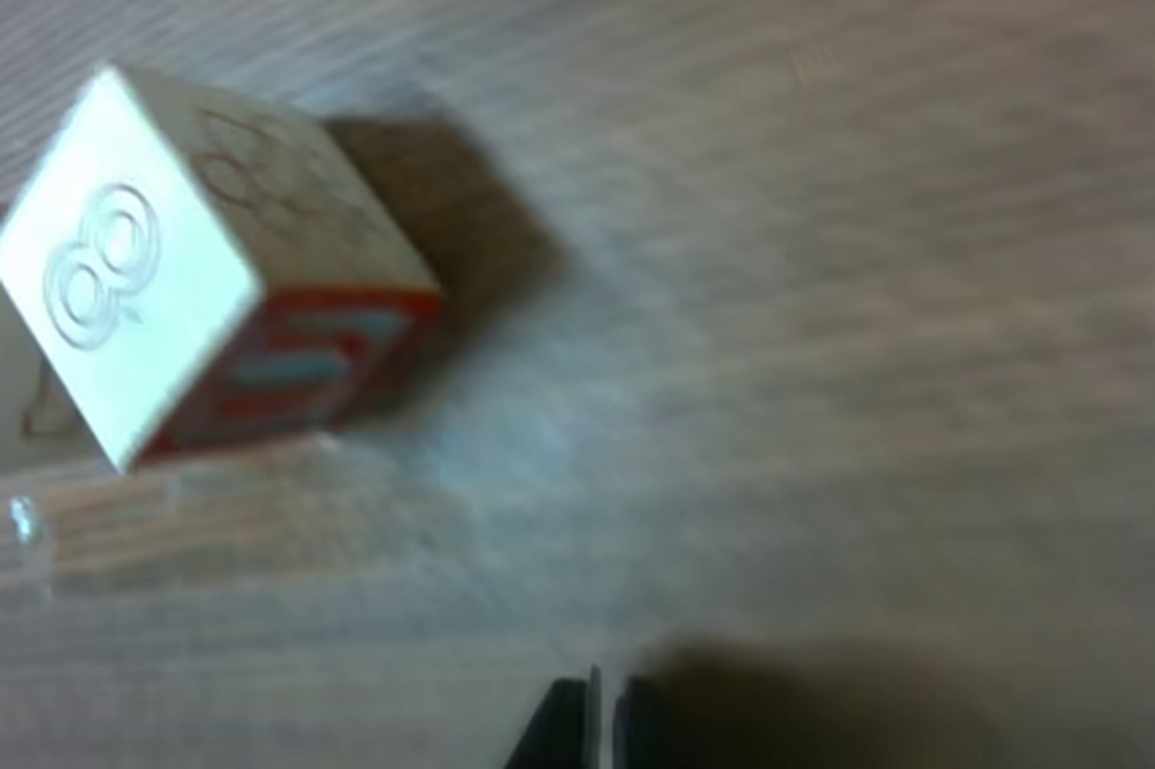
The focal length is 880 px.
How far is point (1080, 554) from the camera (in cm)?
8.0
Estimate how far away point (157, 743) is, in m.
0.14
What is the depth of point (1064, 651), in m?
0.08
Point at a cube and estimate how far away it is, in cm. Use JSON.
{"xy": [214, 273], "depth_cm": 8.0}
